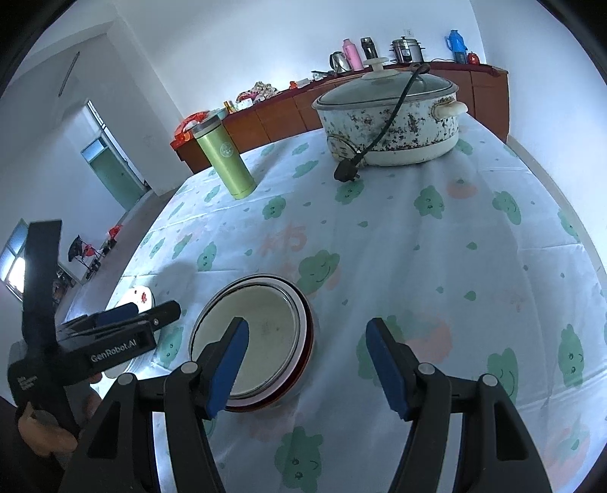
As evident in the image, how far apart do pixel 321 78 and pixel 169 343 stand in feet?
7.737

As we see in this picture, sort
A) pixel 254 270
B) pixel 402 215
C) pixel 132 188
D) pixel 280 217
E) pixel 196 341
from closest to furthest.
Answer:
pixel 196 341
pixel 402 215
pixel 254 270
pixel 280 217
pixel 132 188

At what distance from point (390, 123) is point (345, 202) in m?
0.142

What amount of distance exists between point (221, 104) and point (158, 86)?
106.9 cm

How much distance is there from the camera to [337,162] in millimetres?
433

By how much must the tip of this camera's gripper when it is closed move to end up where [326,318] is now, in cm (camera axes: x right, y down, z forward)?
(2.0, 2.2, 10.6)

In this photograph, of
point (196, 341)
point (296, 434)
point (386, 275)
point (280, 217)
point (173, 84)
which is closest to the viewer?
point (296, 434)

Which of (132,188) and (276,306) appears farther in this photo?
(132,188)

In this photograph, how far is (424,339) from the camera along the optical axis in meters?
0.184

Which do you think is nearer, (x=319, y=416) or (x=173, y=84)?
(x=319, y=416)

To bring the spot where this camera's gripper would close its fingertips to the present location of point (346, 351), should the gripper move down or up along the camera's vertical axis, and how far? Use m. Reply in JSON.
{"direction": "down", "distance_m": 0.048}

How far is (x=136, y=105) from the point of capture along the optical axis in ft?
6.964

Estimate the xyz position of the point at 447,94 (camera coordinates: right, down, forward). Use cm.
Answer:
(21.6, -25.5, 23.8)

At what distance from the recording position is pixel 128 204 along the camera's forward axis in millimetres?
4635

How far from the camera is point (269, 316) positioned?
9.08 inches

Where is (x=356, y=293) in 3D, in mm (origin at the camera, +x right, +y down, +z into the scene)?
(53, 34, 241)

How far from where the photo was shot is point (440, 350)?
17.1 cm

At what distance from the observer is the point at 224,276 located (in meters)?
0.337

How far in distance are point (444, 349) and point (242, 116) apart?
248.3 cm

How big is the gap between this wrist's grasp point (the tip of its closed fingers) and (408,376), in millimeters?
68

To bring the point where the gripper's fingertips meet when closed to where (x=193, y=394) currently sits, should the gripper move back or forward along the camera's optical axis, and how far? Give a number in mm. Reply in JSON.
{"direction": "back", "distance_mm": 65}

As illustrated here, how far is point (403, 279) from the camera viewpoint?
0.230 meters

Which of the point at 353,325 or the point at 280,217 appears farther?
the point at 280,217

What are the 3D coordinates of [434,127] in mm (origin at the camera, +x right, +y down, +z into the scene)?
(199, -208, 279)

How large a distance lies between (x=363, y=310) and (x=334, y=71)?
7.525 ft

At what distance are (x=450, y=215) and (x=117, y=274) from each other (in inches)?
151.72

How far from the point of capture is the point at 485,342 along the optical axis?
0.156 metres
